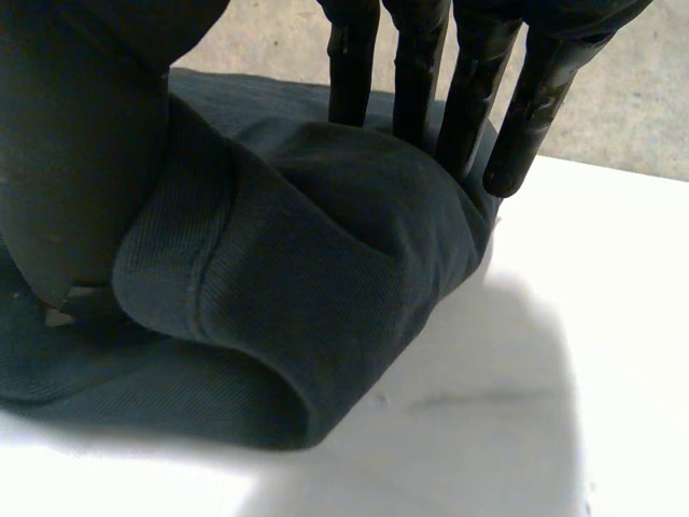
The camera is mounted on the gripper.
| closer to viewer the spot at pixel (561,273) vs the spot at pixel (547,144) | the spot at pixel (561,273) |
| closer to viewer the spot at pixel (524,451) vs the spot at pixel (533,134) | the spot at pixel (524,451) |
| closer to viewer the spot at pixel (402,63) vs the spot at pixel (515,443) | the spot at pixel (515,443) |
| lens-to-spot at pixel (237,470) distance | 92 millimeters |
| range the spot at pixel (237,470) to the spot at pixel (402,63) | 129 millimeters |
